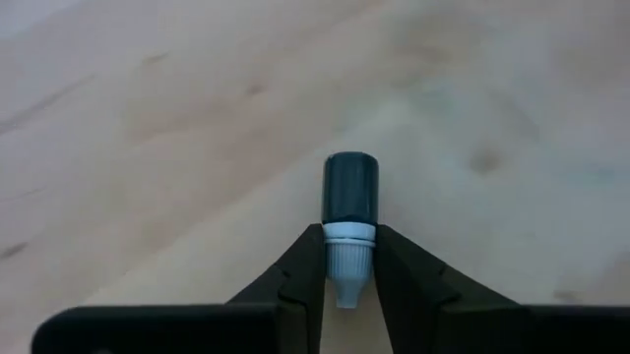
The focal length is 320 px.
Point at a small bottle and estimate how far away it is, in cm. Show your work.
Pixel: (351, 192)
Edges: (348, 308), (351, 152)
Apparent span = sqrt((351 - 348)**2 + (308 - 152)**2) = 156 px
Physical span ~ 4.9 cm
Distance = focal length * physical span / apparent span = 320 * 4.9 / 156 = 10.1 cm
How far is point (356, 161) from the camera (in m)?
0.10
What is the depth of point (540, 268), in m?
0.11
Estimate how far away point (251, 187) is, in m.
0.12
